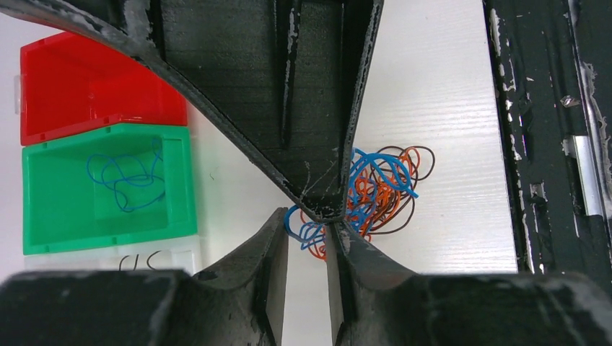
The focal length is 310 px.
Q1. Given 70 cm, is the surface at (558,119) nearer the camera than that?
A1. Yes.

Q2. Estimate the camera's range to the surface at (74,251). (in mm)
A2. 315 mm.

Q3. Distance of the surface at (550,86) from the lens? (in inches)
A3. 11.0 in.

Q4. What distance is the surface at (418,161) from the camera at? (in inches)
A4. 12.1 in.

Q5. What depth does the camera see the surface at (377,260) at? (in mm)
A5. 85 mm.

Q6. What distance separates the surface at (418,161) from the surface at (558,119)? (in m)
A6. 0.125 m.

